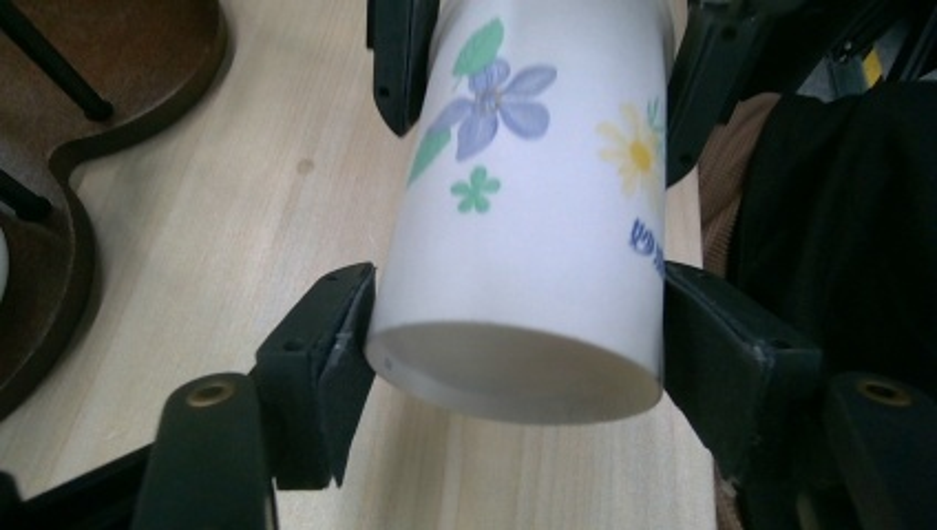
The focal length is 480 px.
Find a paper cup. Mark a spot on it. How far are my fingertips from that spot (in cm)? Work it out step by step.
Where the fingertips would meet: pixel (509, 296), depth ≈ 11.4 cm
Paper cup: pixel (516, 334), depth ≈ 7.1 cm
Forward = object depth - fingertip depth = 7.1 - 11.4 = -4.3 cm
Right of the fingertips ≈ -0.3 cm
Down from the fingertips ≈ 0.3 cm
Straight-line distance = √(forward² + right² + down²) = √((-4.3)² + (-0.3)² + 0.3²) = 4.3 cm
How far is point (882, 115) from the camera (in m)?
0.24
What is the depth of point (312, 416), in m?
0.06
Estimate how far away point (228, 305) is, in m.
0.15
